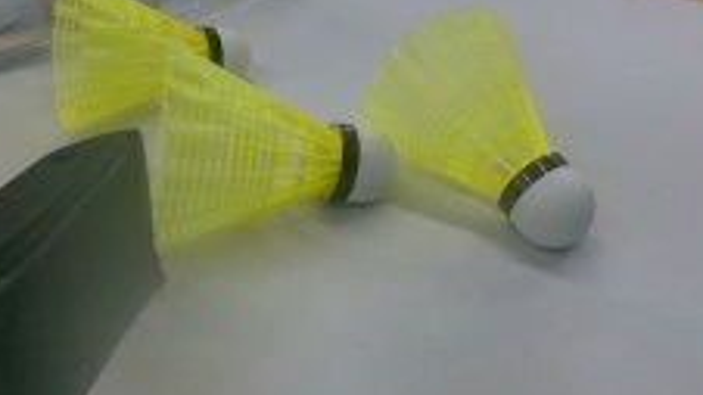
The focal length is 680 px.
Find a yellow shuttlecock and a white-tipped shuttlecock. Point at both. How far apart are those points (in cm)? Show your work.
Yellow shuttlecock: pixel (449, 104), depth ≈ 22.6 cm
White-tipped shuttlecock: pixel (253, 160), depth ≈ 20.3 cm
Offset across the image ≈ 6.2 cm
Depth offset = 22.6 - 20.3 = 2.3 cm
Straight-line distance = sqrt(offset across the image^2 + depth offset^2) = sqrt(6.2^2 + 2.3^2) = 6.6 cm
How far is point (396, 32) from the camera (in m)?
0.369
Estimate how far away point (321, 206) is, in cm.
23.3
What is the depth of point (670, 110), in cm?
29.7
